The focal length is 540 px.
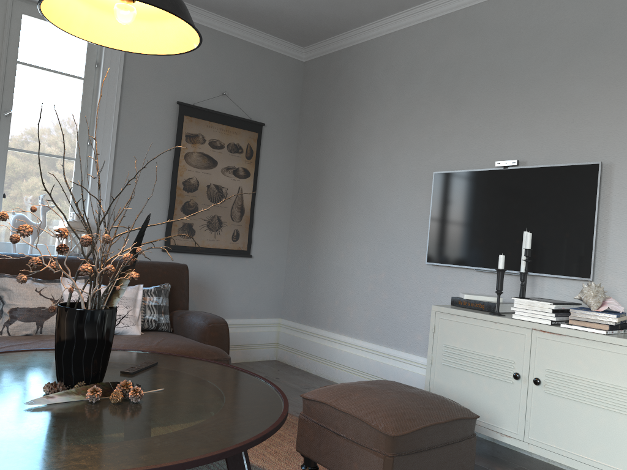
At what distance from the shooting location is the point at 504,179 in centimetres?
317

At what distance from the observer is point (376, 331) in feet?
12.8

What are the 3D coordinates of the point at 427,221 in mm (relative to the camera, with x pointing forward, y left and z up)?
(3629, -763, 64)

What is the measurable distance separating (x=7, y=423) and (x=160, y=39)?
1.35m

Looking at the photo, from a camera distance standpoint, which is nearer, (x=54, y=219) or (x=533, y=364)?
(x=533, y=364)

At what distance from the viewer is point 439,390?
282cm

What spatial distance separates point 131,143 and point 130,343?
1.71m

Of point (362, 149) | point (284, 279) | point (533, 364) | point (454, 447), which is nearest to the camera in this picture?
point (454, 447)

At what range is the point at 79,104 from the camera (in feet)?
12.2

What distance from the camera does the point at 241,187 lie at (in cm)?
445

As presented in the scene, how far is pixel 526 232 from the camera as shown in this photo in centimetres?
281

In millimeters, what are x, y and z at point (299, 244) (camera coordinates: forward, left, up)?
(4688, 124, -112)

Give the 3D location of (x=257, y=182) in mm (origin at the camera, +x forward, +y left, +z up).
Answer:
(4598, 474, 419)

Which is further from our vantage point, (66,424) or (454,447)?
(454,447)

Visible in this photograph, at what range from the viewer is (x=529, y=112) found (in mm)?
3126

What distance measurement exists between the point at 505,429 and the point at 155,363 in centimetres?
160

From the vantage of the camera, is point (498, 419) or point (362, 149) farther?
point (362, 149)

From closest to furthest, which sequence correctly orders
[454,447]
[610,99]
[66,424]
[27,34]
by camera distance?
[66,424] < [454,447] < [610,99] < [27,34]

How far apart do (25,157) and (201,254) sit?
4.58 feet

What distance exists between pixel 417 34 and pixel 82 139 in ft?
8.03

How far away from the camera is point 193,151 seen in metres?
4.17

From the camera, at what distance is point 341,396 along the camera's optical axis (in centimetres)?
217

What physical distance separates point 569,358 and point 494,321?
380 millimetres
